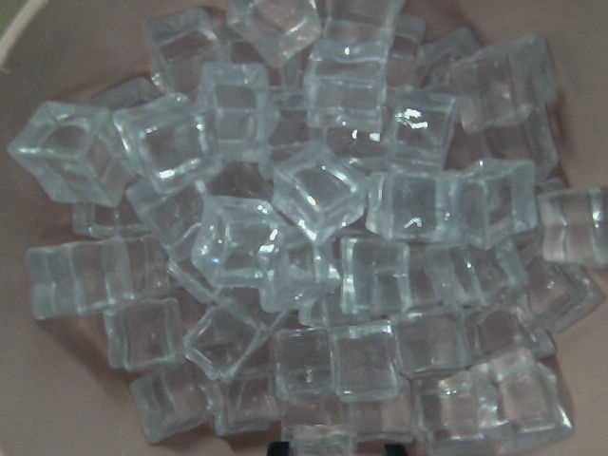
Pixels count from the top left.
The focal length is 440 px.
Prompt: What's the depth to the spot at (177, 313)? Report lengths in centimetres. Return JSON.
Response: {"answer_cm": 15.9}

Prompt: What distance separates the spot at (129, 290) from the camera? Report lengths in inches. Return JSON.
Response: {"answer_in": 6.2}

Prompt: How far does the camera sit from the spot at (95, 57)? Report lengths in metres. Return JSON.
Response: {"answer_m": 0.141}

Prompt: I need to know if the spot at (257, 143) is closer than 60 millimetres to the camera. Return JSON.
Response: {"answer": false}

